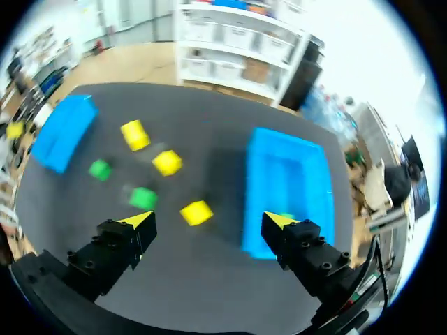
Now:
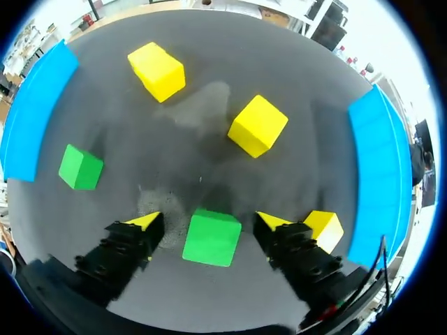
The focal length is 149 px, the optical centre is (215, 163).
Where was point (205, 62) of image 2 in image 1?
[164, 132]
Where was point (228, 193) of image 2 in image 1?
[160, 188]
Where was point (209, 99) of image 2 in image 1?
[161, 151]
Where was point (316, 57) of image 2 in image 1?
[239, 118]
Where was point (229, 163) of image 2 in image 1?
[163, 177]
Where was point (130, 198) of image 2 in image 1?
[125, 186]
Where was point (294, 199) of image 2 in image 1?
[189, 195]
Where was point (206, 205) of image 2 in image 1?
[151, 191]
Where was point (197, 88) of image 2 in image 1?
[158, 146]
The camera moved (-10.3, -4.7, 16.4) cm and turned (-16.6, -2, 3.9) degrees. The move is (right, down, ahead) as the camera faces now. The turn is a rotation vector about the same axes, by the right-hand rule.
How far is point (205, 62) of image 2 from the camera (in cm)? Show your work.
In image 1: (164, 132)
Lens distortion: too large to triangulate
Estimated depth ≈ 13.1 cm
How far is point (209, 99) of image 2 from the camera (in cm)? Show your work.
In image 1: (161, 151)
Lens distortion: too large to triangulate
Estimated depth ≈ 12.2 cm
